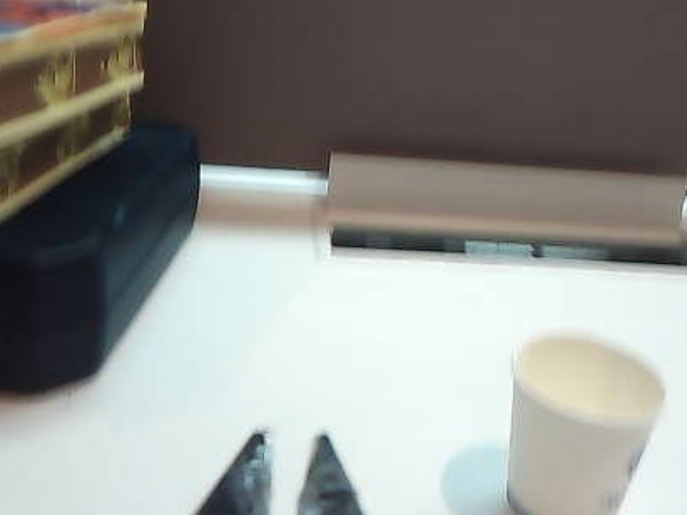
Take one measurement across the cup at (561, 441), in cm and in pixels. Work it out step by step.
Physical size ≈ 6.2 cm
Opposite edges: (509, 439), (645, 446)
Size in the image = √((645 - 509)² + (446 - 439)²) = 136 px
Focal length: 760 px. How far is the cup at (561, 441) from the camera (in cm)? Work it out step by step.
Depth = focal length × physical size / size in the image = 760 × 6.2 / 136 = 34.6 cm
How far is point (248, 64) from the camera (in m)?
0.722
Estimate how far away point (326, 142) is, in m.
0.759
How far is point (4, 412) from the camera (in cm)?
42.4
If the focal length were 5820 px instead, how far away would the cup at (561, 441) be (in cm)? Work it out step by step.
Depth = focal length × physical size / size in the image = 5820 × 6.2 / 136 = 265.3 cm
